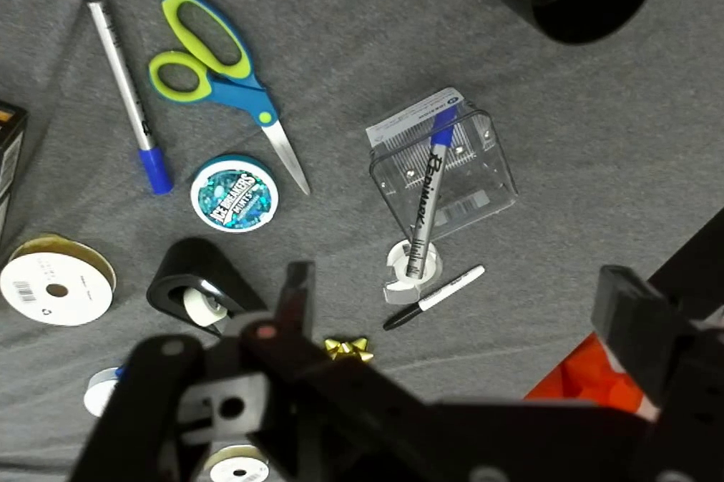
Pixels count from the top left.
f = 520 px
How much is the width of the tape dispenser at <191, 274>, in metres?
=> Approx. 0.075 metres.
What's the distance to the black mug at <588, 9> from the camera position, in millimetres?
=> Approx. 367 millimetres.
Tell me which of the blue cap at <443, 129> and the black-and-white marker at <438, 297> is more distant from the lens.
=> The black-and-white marker.
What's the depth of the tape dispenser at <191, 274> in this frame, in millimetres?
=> Approx. 475 millimetres.
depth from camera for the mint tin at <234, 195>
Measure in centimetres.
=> Approx. 47.9 centimetres.
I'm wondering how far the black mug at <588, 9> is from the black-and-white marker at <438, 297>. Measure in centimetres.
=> Approx. 34.2 centimetres.
